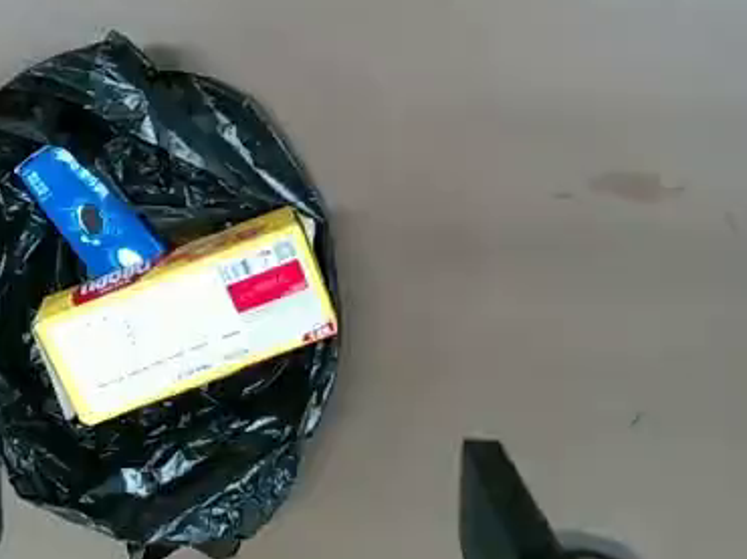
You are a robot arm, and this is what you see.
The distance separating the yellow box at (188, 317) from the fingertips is 405 mm.
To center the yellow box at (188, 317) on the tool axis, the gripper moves 60 mm to the left and 86 mm down.
